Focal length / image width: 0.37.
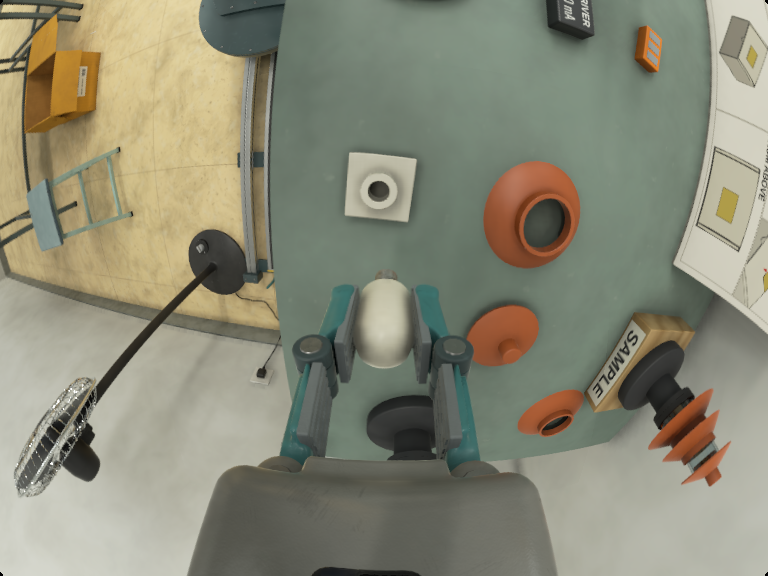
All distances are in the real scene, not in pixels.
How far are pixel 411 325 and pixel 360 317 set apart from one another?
0.073ft

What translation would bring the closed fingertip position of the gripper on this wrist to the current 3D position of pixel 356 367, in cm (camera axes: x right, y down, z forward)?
(-3.1, 7.2, 17.2)

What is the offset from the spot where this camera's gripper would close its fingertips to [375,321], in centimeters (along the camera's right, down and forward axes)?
(-0.4, -0.3, -2.0)

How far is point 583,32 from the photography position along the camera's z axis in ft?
0.39

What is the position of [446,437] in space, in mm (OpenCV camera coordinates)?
(17, 41, 71)

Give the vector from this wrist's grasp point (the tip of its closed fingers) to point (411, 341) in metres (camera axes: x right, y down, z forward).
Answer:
(0.011, 0.006, -0.016)

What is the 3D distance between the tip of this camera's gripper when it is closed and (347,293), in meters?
0.02

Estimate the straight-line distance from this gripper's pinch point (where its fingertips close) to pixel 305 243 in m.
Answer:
0.13

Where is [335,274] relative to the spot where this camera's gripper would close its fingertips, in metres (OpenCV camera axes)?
(-0.043, -0.028, 0.115)

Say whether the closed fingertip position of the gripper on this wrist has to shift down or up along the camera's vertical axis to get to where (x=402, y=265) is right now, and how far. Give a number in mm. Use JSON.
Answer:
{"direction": "up", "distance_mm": 35}

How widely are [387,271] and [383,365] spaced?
0.213 feet

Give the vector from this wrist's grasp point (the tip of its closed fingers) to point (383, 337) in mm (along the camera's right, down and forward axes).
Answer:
(-1, 3, -23)

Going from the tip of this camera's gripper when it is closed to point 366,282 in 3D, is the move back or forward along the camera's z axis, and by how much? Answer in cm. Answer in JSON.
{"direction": "forward", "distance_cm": 11.9}

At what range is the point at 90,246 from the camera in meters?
1.10

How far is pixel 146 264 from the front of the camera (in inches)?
45.74

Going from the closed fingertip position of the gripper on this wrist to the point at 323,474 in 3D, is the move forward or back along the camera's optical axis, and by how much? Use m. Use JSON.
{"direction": "back", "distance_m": 0.084}

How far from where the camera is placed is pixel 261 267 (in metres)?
1.15

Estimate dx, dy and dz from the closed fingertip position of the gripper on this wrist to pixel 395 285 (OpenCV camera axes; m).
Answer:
(0.005, -0.017, 0.005)

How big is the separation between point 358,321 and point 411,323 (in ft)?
0.07

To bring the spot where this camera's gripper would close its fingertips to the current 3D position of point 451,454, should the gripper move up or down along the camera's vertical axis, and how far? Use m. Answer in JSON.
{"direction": "down", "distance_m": 0.031}
